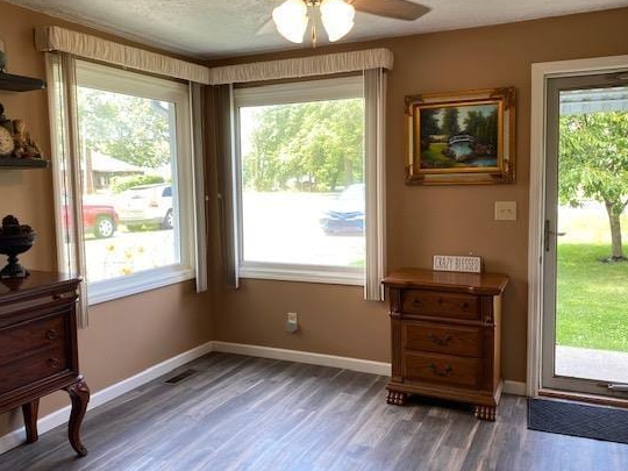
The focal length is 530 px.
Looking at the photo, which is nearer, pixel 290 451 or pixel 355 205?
pixel 290 451

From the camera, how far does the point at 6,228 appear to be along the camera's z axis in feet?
8.69

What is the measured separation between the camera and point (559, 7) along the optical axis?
303 cm

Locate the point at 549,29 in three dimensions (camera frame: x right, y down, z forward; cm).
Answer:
(144, -126, 323)

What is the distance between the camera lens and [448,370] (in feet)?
10.6

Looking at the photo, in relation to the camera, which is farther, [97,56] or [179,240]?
[179,240]

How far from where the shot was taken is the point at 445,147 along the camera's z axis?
3519 mm

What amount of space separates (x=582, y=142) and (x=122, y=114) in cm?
299

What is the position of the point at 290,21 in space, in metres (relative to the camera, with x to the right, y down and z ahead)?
(-0.09, -0.77, 1.89)

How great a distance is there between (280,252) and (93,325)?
150 centimetres

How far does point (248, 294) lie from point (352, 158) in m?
1.41

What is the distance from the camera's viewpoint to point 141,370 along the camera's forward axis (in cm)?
373

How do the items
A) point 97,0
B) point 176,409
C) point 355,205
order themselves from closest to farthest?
point 97,0 → point 176,409 → point 355,205

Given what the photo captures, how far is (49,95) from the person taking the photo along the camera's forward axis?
9.68 feet

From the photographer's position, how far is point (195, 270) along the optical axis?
4.17 meters

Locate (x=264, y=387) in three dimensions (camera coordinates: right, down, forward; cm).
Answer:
(-34, 105, 366)

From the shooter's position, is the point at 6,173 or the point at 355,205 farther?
the point at 355,205

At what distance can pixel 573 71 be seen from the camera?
320 cm

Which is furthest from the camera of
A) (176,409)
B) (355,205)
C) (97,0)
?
(355,205)

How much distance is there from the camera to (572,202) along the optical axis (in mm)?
3356

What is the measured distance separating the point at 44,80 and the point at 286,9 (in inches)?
70.4

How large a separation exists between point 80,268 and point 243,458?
1.47 m

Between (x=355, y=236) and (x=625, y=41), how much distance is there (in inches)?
81.7
